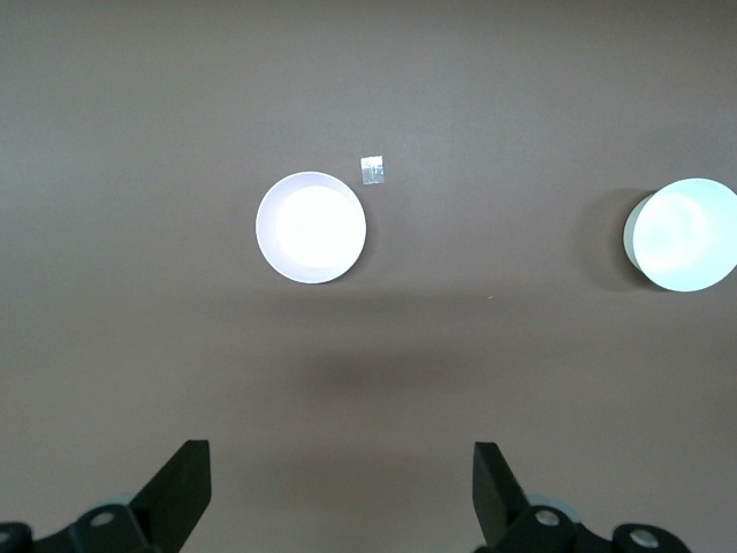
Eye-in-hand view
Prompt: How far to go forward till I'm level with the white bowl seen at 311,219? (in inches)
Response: Roughly 14.4 inches.

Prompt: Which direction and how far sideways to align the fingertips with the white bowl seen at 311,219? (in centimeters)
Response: Roughly 6.1 centimeters to the left.

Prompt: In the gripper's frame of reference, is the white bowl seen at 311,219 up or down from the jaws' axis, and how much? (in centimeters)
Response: You'd move 10.3 centimeters up.

